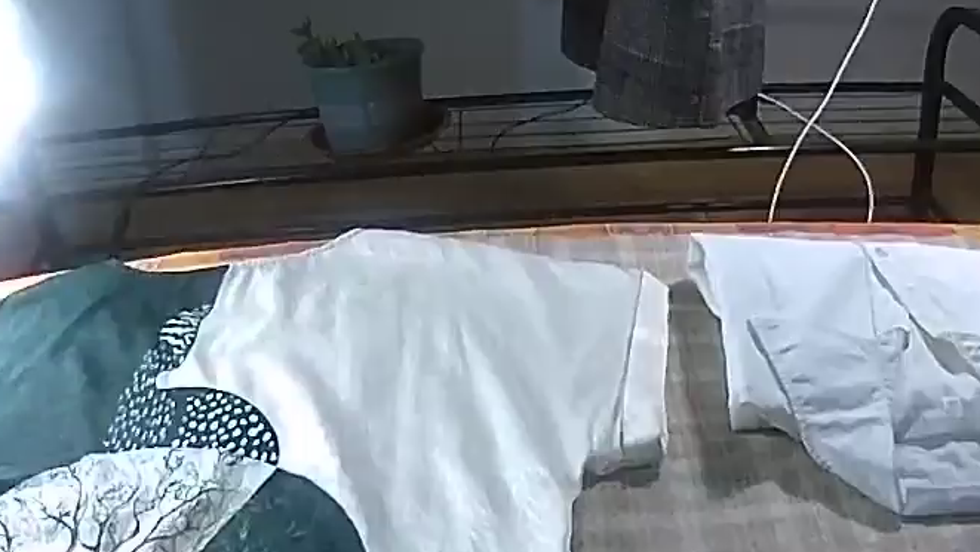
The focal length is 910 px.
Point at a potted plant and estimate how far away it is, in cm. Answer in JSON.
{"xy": [363, 77], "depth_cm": 104.6}
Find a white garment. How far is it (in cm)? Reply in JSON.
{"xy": [949, 379], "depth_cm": 49.3}
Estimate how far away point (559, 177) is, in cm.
108.9
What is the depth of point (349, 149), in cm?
109.7
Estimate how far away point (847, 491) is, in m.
0.46
